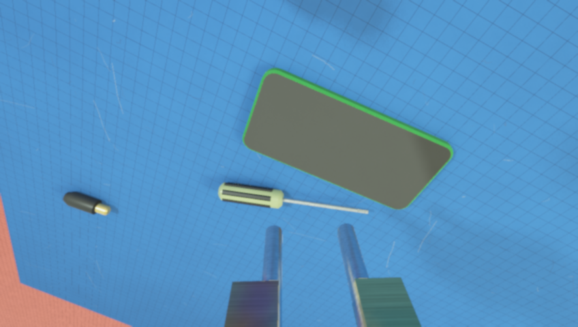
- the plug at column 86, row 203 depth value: 34.6 cm
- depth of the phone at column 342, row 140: 24.9 cm
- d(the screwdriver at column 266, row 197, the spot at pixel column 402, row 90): 14.8 cm
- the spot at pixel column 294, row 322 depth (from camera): 44.4 cm
